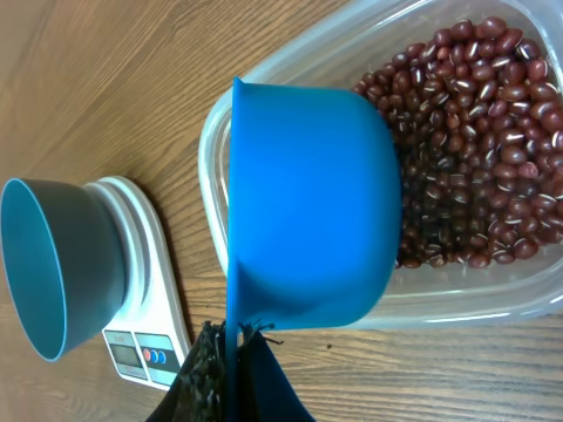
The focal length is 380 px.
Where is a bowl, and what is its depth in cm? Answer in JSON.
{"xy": [453, 294], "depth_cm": 12.9}
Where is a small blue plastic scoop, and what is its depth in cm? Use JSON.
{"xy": [316, 171], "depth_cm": 9.7}
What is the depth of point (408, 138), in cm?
16.2
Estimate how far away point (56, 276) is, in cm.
42.1
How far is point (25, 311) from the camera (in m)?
0.392
